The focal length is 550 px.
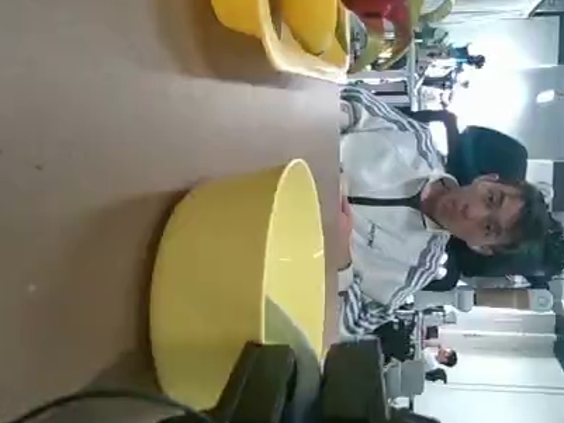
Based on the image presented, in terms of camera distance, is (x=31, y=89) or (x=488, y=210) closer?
(x=31, y=89)

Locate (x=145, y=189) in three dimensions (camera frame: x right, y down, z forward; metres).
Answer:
(-0.049, -0.008, 0.203)

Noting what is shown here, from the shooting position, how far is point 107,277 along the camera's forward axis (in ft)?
0.59

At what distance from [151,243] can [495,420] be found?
250.65 inches

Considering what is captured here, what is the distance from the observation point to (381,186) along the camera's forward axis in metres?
1.28

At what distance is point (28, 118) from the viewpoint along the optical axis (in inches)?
5.71

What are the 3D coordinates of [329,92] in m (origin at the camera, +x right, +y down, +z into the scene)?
(0.050, -0.124, 0.560)

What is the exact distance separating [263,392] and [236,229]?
8.0 cm

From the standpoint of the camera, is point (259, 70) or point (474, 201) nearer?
point (259, 70)

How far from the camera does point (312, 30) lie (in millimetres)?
334

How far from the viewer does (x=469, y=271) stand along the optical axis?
149.3 cm

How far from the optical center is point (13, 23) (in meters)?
0.14

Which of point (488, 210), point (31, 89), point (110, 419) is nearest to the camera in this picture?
point (31, 89)

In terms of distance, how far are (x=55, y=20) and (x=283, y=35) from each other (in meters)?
0.21

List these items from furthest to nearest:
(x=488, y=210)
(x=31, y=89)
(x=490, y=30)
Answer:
(x=490, y=30), (x=488, y=210), (x=31, y=89)

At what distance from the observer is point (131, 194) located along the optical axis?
0.19 meters

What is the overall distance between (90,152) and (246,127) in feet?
0.48

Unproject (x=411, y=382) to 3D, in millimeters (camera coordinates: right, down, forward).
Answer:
(1250, 1655, 5174)

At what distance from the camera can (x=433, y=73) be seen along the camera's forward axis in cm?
504.2

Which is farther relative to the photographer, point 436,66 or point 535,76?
point 535,76

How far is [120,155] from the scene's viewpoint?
186 mm

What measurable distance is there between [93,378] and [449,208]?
3.872ft

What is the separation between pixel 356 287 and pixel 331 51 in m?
0.98
